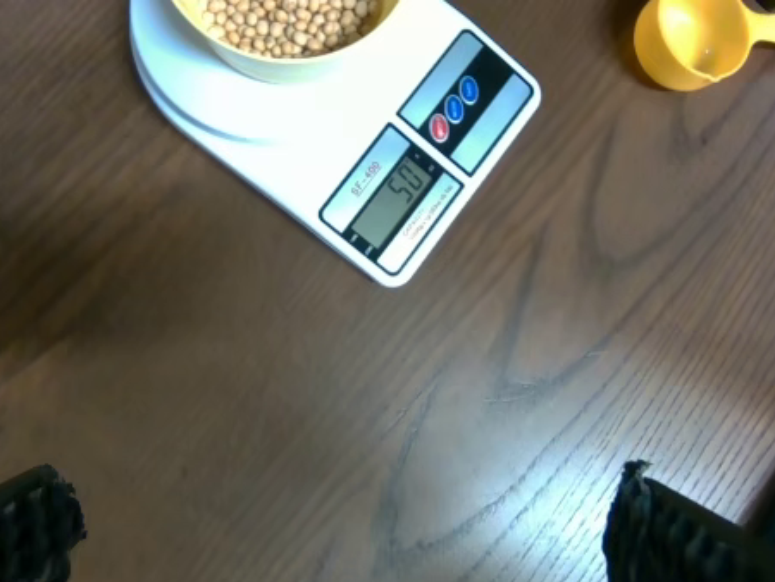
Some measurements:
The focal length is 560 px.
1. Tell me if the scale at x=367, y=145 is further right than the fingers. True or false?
true
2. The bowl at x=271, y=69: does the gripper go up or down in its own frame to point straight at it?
In the gripper frame, pointing straight at the bowl at x=271, y=69 requires the gripper to move up.
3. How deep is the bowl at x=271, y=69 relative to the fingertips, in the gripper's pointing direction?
Something like 21.4 centimeters.
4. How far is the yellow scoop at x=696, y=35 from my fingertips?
That's about 38.1 centimeters.
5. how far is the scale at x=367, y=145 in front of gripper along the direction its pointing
About 24.5 centimeters.
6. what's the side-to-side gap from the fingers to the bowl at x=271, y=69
Looks like 3.6 centimeters to the left.
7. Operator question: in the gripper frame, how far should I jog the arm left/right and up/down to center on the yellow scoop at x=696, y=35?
Shift 21.2 centimeters to the right and 7.4 centimeters up.
